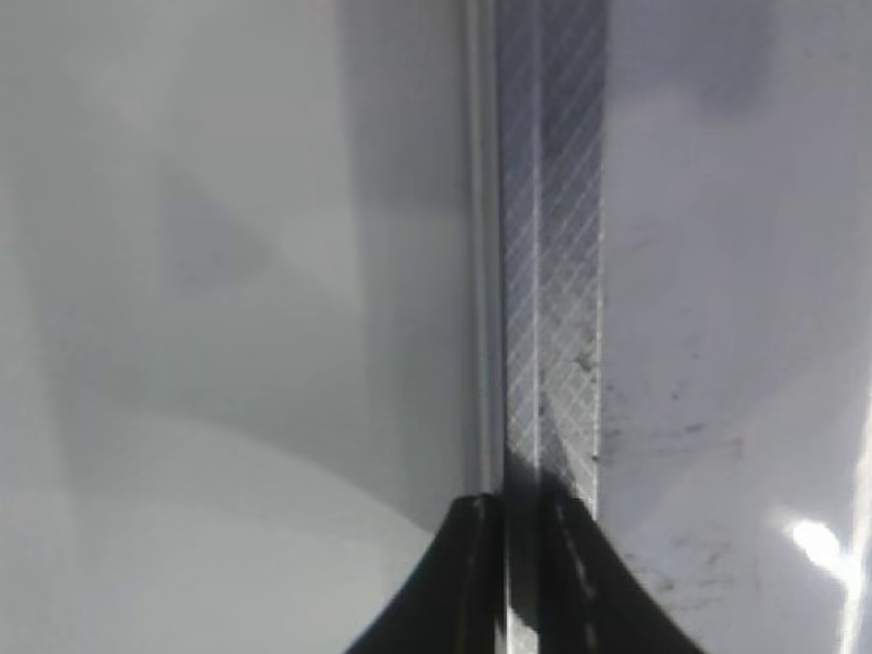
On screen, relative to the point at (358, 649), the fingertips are higher.
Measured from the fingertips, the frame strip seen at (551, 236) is 5.0 cm away.
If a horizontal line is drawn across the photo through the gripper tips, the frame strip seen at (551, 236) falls above it.
